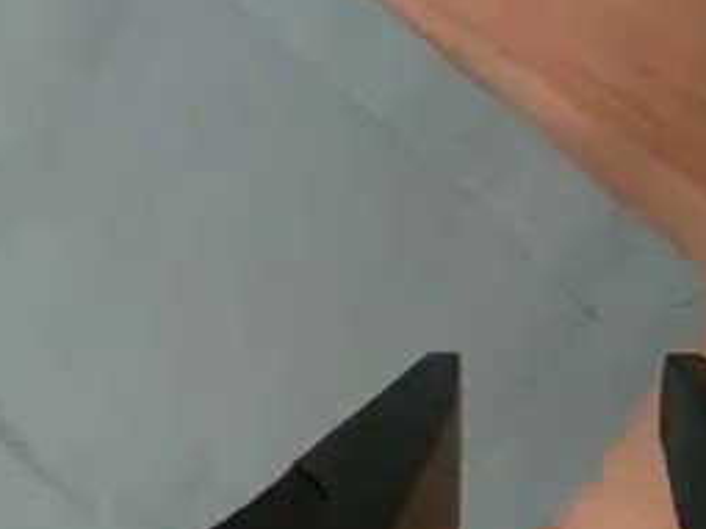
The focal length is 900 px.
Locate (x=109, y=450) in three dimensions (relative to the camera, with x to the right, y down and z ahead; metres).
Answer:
(-0.044, 0.034, 0.175)

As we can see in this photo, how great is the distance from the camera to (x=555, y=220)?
0.133 m

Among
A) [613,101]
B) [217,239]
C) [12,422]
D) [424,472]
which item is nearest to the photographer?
[424,472]

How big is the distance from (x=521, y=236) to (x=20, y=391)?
10.1cm

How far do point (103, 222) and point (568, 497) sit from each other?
3.60 inches

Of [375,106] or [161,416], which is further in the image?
[161,416]

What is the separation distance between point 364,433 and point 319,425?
0.076 metres

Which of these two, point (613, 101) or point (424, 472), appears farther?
point (613, 101)

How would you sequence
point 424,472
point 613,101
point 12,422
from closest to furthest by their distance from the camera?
point 424,472 → point 613,101 → point 12,422

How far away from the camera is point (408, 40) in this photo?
13.5 centimetres

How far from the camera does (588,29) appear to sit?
125 mm

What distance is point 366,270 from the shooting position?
0.481ft

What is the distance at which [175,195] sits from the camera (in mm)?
156

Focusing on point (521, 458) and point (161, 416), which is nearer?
point (521, 458)

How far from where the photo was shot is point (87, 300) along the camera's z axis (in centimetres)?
16.8

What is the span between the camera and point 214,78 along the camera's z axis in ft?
0.485

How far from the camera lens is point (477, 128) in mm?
134

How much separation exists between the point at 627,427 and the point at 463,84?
0.059 meters

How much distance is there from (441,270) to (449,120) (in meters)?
0.024

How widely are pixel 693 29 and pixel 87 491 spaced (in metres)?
0.136

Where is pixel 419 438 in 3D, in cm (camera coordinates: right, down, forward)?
(0.6, 1.5, 8.0)

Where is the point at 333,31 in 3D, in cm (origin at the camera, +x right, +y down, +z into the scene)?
(-0.3, -3.6, 13.9)

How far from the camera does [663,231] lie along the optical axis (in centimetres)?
12.8
